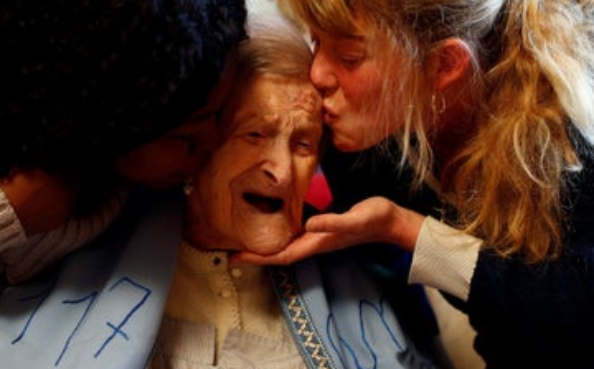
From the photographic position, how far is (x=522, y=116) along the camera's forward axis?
5.36ft

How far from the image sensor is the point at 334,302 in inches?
70.5

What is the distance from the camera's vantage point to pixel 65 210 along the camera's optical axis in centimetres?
153

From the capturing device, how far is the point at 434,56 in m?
1.66

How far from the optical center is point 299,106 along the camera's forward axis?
1664 millimetres

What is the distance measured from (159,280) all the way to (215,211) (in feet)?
0.43

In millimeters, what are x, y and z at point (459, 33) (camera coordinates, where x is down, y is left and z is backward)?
(-211, -227, -1651)

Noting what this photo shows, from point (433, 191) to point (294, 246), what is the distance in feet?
0.96

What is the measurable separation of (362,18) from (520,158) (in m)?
0.29

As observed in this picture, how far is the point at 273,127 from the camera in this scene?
1645mm

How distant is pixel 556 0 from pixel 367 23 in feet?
0.93

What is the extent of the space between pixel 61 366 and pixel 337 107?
526 mm

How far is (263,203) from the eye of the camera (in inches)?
66.7

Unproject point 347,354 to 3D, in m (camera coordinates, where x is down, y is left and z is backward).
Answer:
(0.25, -0.07, -1.72)

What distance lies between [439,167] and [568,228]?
10.7 inches

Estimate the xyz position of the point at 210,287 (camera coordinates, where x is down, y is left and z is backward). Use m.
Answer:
(0.15, 0.13, -1.73)

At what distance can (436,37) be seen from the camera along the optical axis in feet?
5.39

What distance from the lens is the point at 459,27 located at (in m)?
1.64
